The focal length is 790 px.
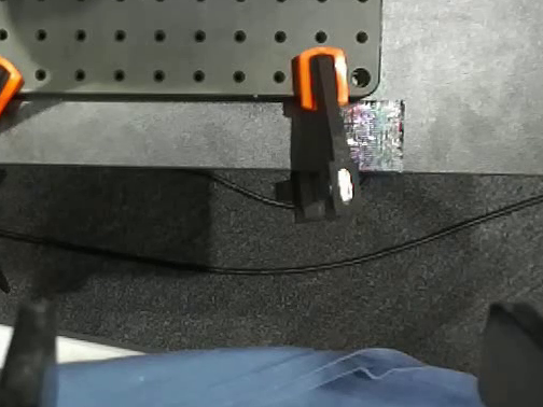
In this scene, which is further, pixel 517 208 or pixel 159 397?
pixel 517 208

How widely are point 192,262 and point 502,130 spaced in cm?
82.7

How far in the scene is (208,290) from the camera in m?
1.369

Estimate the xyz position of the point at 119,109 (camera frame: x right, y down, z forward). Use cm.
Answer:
(-11.1, -6.9, 57.0)

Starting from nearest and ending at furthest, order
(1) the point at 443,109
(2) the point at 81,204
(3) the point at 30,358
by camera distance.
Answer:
(3) the point at 30,358 < (1) the point at 443,109 < (2) the point at 81,204

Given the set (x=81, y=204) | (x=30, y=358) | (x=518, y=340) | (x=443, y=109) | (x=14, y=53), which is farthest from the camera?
(x=81, y=204)

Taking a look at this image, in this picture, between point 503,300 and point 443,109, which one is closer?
point 443,109

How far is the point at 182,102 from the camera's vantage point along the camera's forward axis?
586 millimetres

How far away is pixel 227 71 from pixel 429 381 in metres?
0.272

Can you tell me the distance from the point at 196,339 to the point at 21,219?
37.3 cm

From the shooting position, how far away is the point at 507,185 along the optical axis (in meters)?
1.405

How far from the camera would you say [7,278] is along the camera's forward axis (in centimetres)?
133.3

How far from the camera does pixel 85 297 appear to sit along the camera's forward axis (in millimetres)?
1350

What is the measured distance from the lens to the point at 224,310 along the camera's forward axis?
137.3cm

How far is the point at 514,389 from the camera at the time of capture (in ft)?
0.517

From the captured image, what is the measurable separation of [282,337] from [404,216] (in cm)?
28.7

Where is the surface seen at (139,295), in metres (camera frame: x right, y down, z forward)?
(-0.229, 0.161, 1.359)

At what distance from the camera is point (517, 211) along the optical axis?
55.35 inches

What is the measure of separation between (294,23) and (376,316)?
89.4 cm

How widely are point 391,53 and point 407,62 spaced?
0.013 metres

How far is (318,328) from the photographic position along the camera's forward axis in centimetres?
138.7

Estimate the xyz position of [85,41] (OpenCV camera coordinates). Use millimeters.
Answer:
(-132, -116, 553)

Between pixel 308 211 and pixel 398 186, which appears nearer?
pixel 308 211
